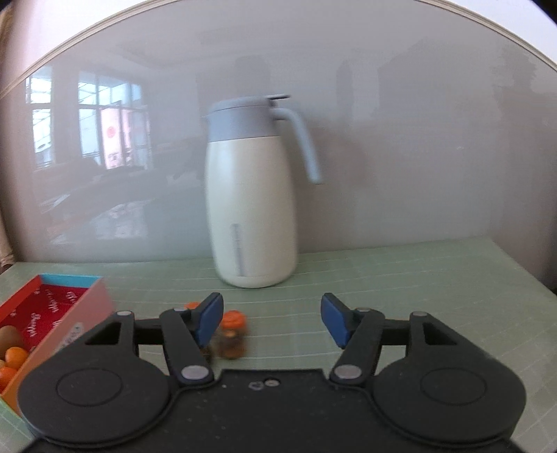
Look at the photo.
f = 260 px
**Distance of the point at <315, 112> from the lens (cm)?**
That's 39.9 cm.

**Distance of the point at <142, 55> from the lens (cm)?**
That's 36.2 cm.

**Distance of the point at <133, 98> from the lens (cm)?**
That's 39.3 cm.

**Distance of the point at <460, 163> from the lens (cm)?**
That's 41.1 cm.

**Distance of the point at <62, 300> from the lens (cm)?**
That's 32.3 cm.

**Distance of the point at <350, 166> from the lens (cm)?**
That's 42.9 cm.

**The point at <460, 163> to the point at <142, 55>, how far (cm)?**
They're about 66.2 cm apart.

